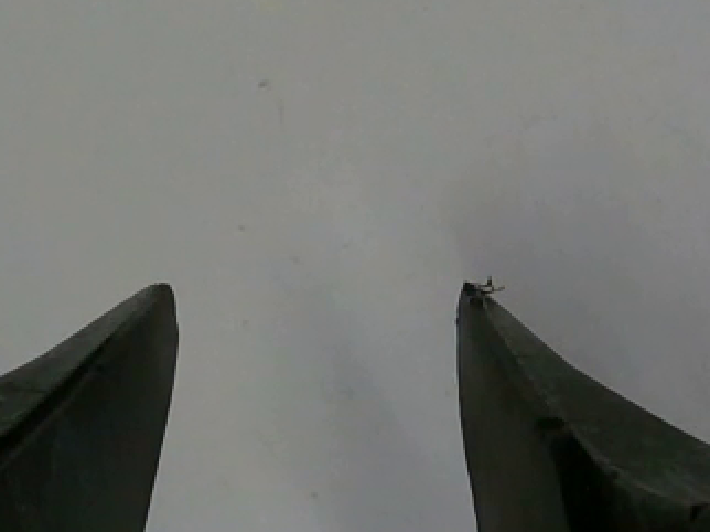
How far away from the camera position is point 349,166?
0.25 metres

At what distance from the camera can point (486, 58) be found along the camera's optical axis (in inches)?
9.20

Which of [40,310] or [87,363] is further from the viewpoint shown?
[40,310]

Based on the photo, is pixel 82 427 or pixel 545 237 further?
pixel 545 237

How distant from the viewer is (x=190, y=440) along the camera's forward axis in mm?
300

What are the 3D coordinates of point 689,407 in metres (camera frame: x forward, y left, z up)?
(0.261, -0.099, -0.042)

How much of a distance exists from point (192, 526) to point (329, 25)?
0.18 meters

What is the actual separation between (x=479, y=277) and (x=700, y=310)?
0.06 metres

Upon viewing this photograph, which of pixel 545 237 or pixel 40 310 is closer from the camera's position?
pixel 545 237

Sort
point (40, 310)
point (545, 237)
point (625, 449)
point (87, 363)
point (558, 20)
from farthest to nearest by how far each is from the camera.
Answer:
point (40, 310), point (545, 237), point (558, 20), point (87, 363), point (625, 449)

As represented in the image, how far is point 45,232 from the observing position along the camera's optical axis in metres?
0.28

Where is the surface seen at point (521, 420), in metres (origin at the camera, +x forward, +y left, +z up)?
(0.094, -0.018, -0.016)

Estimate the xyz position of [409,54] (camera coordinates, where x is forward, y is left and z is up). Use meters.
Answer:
(0.237, -0.015, 0.059)

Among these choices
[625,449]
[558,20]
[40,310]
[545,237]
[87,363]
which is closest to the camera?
[625,449]

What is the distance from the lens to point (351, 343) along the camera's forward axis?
10.80 inches

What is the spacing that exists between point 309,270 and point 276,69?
6.2 centimetres

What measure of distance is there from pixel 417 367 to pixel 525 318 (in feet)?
0.12

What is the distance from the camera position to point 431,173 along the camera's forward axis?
0.816ft

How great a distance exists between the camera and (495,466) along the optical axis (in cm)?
11.0

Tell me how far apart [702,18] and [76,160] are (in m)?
0.19

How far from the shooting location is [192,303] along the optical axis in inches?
11.02

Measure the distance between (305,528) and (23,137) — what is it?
0.528ft

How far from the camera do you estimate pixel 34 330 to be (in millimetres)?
295
